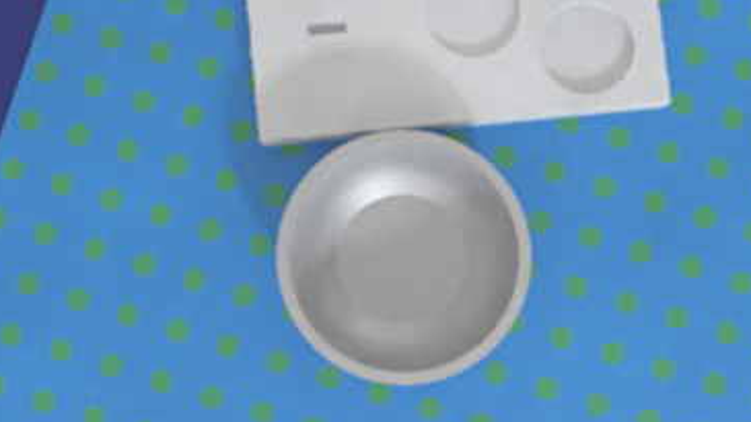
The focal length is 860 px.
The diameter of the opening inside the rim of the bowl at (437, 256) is 8.2 centimeters.
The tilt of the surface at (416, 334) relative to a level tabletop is 39°.
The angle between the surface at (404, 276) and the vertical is 90°.
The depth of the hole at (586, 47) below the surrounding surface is 0.4 centimeters.
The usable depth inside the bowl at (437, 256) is 2.9 centimeters.
